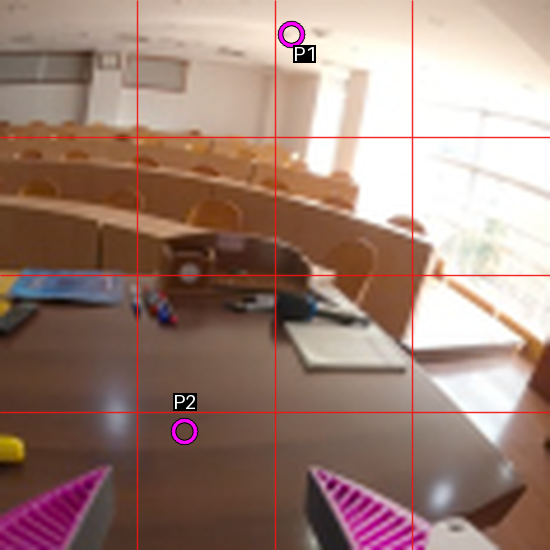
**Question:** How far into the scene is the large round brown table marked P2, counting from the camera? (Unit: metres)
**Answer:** It's roughly 0.56 m from the lens.

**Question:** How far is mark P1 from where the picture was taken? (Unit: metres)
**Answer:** It's about 3.92 m away.

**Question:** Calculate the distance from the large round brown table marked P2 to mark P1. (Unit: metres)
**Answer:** Around 4.44 m.

